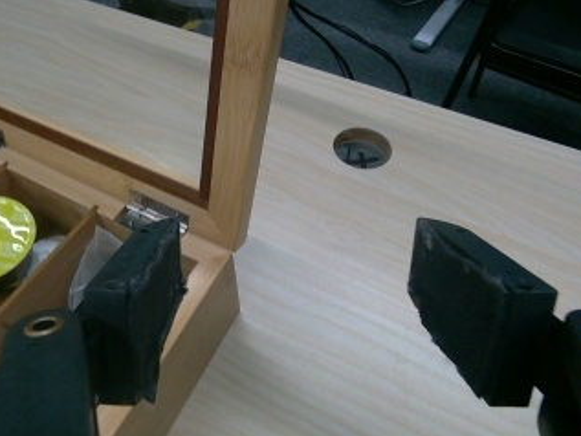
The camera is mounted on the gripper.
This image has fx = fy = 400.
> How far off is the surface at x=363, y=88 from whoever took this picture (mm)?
398
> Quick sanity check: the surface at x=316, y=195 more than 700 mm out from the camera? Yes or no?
No
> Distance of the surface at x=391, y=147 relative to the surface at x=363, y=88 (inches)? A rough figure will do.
3
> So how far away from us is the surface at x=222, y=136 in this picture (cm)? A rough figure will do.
17
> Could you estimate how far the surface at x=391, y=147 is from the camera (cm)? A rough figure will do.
35
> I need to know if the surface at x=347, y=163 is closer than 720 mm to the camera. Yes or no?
Yes
